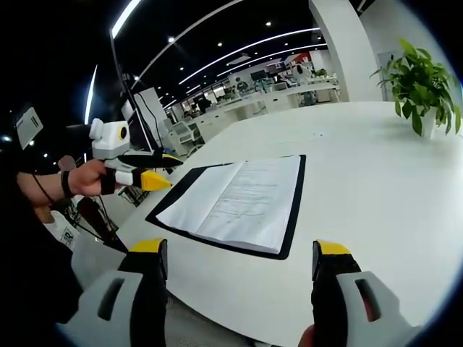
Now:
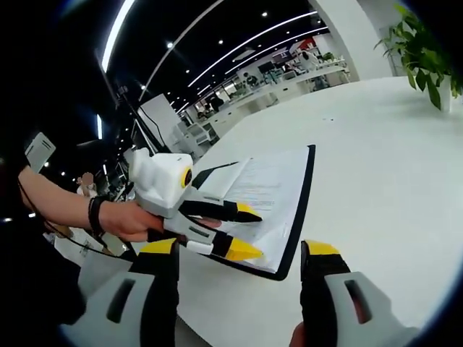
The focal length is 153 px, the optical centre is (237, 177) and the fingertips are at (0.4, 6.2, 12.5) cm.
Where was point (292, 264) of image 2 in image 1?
[291, 248]
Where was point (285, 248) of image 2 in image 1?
[284, 235]
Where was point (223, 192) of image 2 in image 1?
[222, 188]
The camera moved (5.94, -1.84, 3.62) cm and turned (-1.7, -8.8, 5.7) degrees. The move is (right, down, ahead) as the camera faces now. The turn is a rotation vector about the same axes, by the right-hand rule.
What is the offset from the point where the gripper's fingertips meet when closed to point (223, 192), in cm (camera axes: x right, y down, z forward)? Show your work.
Same point in image 1: (222, 188)
Lens distortion: small
With the camera's turn undone = (222, 188) rotated by (1.7, 8.8, -5.7) degrees = (246, 184)
Disparity in x = 246 - 223 = 23 px
Pixels from centre = 246 - 237 = 9 px
Depth = (focal length · move right - pixels from centre · move ahead) / disparity = (153 · 5.94 - 9 · 3.62) / 23 = (908.82 - 32.58) / 23 = 876.24 / 23 = 38.1 cm
Right of the camera ≈ -3.4 cm
Down from the camera ≈ 3.9 cm
Offset = (right, down, depth) - fingertips = (-3.4, 3.9, 38.1) - (0.4, 6.2, 12.5) = (-3.8, -2.3, 25.6) cm
Between the fingers? no
